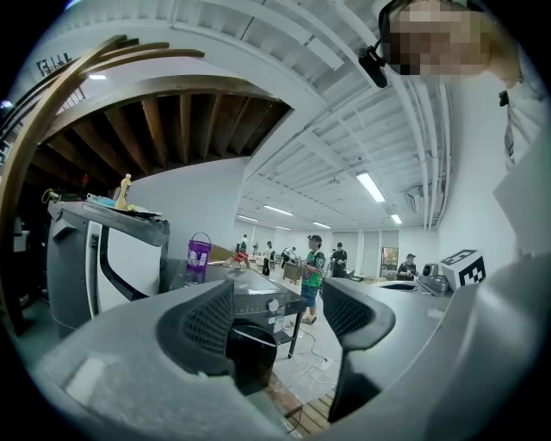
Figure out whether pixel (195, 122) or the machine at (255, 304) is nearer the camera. machine at (255, 304)
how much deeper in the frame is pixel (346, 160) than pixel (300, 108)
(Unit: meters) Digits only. 0.9
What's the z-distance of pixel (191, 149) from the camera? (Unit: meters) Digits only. 1.5
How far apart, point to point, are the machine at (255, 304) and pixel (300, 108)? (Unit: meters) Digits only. 1.6
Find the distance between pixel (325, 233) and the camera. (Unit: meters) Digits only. 5.9
